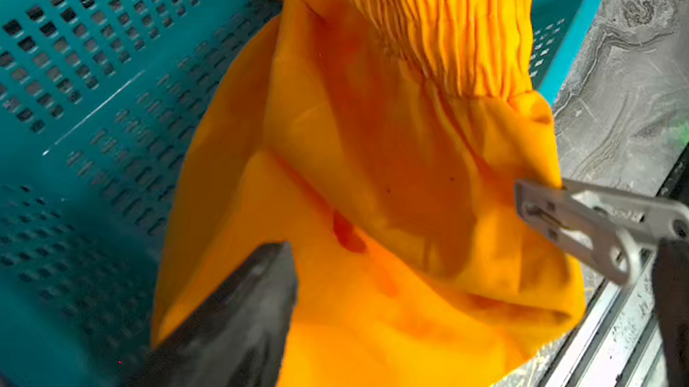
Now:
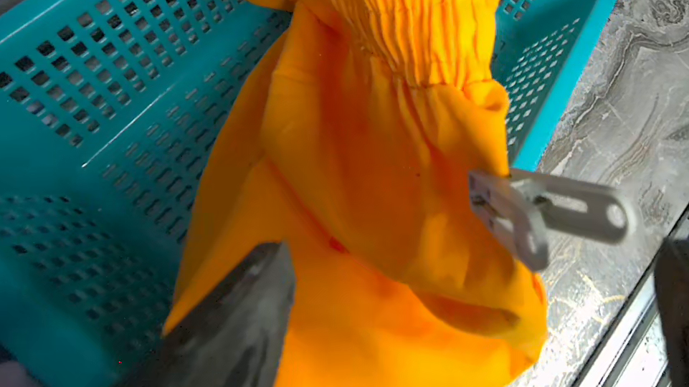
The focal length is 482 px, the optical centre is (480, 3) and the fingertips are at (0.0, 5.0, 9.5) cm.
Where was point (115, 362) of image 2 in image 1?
[102, 364]
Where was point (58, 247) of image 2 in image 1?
[23, 241]
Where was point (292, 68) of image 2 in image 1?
[291, 59]
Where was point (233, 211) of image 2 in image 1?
[230, 208]
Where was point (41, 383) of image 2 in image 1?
out of view
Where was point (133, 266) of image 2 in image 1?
[102, 260]
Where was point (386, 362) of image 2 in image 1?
[392, 359]
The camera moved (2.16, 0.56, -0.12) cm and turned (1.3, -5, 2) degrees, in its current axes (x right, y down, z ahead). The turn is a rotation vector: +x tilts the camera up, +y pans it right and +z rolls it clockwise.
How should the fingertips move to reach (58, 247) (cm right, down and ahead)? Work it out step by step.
Same point in image 1: (23, 241)
Lens distortion: small
With the camera's turn undone = (23, 241) rotated by (-1.3, 5, -2) degrees = (100, 251)
Disparity in x = 100 - 58 = 42 px
Pixels from centre = 100 - 480 = -380 px
Depth = (focal length * move right - pixels from centre * move ahead) / disparity = (482 * 2.16 - (-380) * (-0.12)) / 42 = (1041.12 - 45.6) / 42 = 995.52 / 42 = 23.7 cm
Right of the camera ~ -20.8 cm
Down from the camera ~ 11.3 cm
From the fingertips = (right, down, depth) - fingertips = (-20.8, 11.3, 23.7) - (0.0, 5.0, 9.5) = (-20.8, 6.3, 14.2) cm
Would closing now pinch that exact spot? no
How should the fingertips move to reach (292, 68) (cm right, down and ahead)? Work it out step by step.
Same point in image 1: (291, 59)
Lens distortion: small
With the camera's turn undone = (291, 59) rotated by (-1.3, 5, -2) degrees = (340, 74)
Disparity in x = 340 - 292 = 48 px
Pixels from centre = 340 - 480 = -140 px
Depth = (focal length * move right - pixels from centre * move ahead) / disparity = (482 * 2.16 - (-140) * (-0.12)) / 48 = (1041.12 - 16.8) / 48 = 1024.32 / 48 = 21.3 cm
Right of the camera ~ -8.3 cm
Down from the camera ~ 2.7 cm
From the fingertips = (right, down, depth) - fingertips = (-8.3, 2.7, 21.3) - (0.0, 5.0, 9.5) = (-8.3, -2.3, 11.8) cm
Would closing now pinch that exact spot? no
